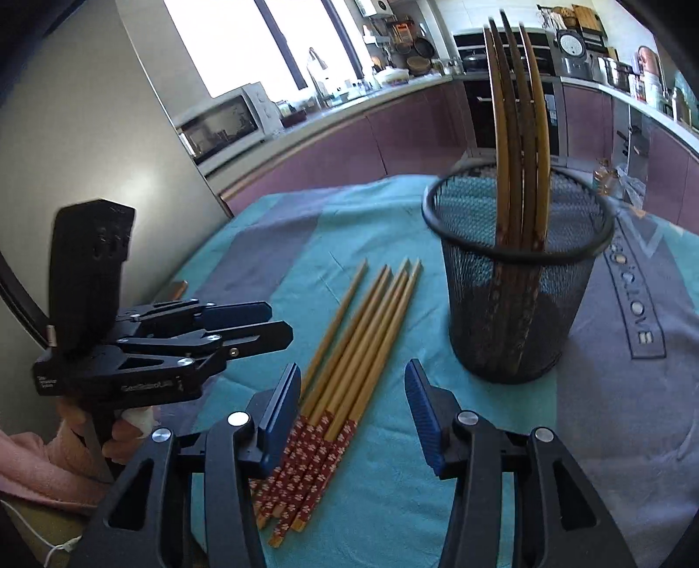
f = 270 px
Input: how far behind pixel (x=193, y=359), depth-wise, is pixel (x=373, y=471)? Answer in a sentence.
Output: That's about 2.0 centimetres.
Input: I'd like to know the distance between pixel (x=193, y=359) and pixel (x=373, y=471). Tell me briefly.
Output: Around 10.9 centimetres, point to point.
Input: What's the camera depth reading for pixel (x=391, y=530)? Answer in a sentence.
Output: The depth is 9.9 centimetres.
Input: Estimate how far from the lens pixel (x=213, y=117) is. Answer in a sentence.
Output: Pixel (x=213, y=117) sits about 64.5 centimetres away.
